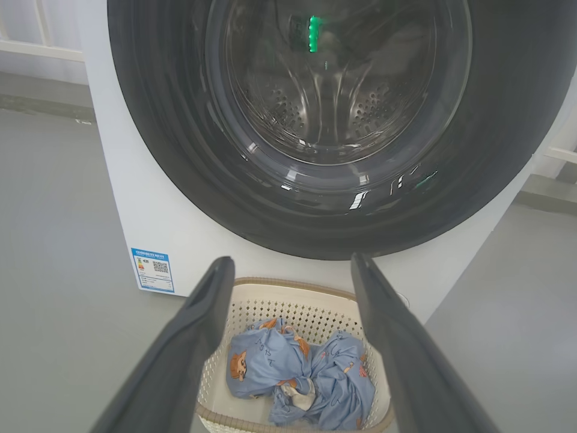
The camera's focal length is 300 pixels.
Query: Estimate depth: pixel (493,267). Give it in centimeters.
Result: 83.0 centimeters.
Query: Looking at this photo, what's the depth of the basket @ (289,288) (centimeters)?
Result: 51.5 centimeters.
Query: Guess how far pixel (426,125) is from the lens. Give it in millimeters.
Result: 370 millimeters.
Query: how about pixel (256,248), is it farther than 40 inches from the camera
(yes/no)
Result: No.
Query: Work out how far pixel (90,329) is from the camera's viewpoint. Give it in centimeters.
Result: 53.0 centimeters.
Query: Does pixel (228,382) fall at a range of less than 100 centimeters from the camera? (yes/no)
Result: Yes.
